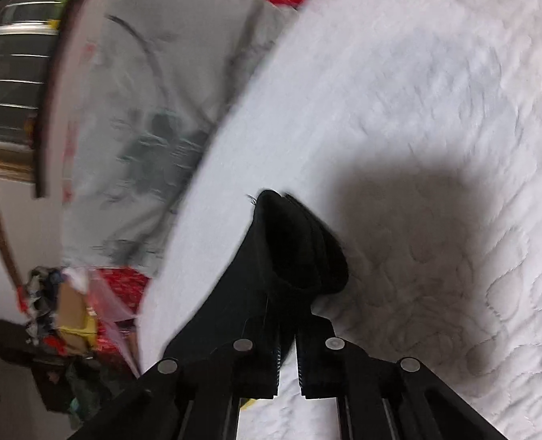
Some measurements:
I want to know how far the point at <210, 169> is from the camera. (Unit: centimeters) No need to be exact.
34cm or so.

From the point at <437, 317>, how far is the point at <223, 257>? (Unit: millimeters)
Roughly 210mm.

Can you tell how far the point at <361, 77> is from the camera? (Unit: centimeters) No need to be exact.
The point at <361, 77> sits about 15cm away.

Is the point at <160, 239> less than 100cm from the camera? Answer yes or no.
yes

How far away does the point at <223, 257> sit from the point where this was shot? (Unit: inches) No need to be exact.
Its depth is about 10in.

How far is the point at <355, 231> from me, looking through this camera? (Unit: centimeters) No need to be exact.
That's 13cm.

